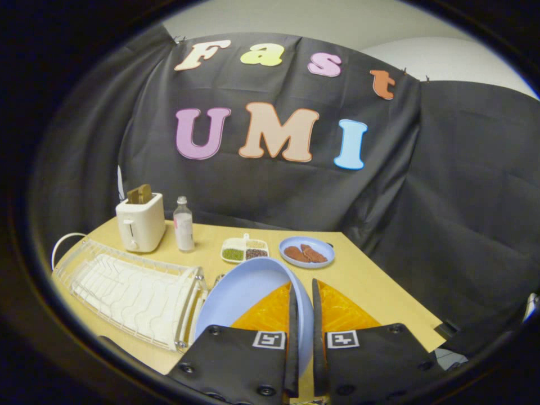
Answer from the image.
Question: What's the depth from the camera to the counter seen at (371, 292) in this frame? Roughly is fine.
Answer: The counter seen at (371, 292) sits about 40 cm away.

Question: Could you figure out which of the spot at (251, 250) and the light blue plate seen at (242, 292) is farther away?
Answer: The spot at (251, 250) is more distant.

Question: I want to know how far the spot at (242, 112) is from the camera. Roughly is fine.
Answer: Around 75 cm.

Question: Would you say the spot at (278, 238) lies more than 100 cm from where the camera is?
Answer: No

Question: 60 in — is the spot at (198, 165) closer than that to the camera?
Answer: Yes

